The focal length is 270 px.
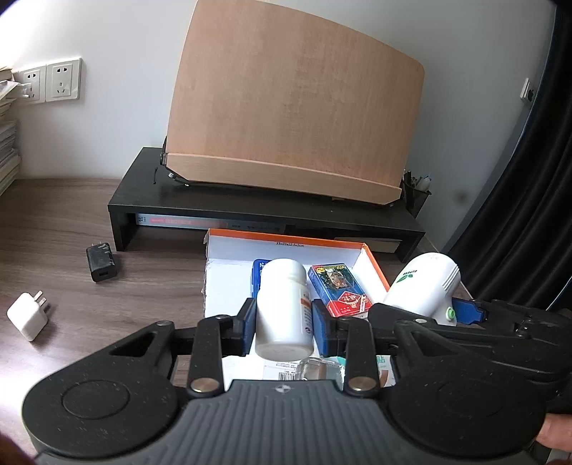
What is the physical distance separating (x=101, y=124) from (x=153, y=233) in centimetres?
25.8

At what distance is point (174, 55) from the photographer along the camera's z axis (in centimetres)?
34.3

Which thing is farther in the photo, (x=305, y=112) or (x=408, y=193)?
(x=408, y=193)

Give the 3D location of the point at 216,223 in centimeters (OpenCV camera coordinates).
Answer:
(-10.0, -2.9, 37.7)

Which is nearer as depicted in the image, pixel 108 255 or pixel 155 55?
pixel 108 255

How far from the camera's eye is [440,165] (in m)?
0.608

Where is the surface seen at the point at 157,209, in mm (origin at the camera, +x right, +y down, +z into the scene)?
(-153, -42, 293)

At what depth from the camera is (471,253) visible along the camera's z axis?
2.436ft

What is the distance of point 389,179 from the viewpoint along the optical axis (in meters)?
0.430

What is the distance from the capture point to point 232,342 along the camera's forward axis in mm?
100

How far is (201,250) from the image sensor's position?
36.1cm

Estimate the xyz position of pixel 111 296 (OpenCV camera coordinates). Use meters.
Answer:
(-0.205, 0.062, 0.262)

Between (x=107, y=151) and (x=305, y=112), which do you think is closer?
(x=305, y=112)

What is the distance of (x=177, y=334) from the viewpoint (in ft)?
0.305

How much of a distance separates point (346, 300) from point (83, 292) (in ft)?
1.085

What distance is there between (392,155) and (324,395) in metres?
0.438

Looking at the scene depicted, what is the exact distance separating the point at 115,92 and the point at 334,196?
1.422 feet

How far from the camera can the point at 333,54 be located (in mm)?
315

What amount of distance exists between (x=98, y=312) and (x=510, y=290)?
3.192 feet

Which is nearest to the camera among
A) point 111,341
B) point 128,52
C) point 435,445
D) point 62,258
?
point 435,445

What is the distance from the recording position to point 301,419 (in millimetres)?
49

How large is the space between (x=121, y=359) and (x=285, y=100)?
0.361m

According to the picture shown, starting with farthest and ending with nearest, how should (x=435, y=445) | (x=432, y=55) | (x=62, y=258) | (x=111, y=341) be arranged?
(x=432, y=55) → (x=62, y=258) → (x=111, y=341) → (x=435, y=445)
